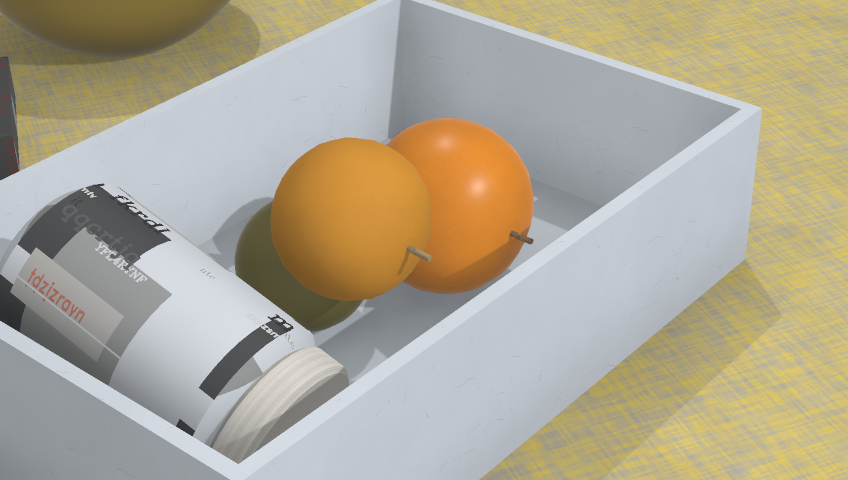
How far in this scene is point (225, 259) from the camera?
0.677 metres

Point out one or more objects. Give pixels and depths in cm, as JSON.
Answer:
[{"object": "jar", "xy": [162, 322], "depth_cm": 51.1}]

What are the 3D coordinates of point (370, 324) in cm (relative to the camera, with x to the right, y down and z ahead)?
(-2.2, 3.5, 63.3)

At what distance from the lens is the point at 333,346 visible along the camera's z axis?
621 millimetres

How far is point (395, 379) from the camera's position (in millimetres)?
490

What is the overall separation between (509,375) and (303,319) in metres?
0.099

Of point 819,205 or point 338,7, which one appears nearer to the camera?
point 819,205

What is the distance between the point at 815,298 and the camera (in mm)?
648

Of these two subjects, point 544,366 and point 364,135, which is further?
point 364,135

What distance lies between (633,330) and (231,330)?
18.0 cm

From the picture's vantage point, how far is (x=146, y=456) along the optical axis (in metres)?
0.474

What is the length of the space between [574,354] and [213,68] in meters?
0.346

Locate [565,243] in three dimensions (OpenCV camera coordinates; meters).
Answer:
(0.051, 0.001, 0.550)

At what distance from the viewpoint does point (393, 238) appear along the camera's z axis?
0.547 m

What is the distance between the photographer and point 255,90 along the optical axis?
0.681m

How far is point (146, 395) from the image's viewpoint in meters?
0.509

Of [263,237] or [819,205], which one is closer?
[263,237]

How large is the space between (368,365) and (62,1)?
30.3 cm
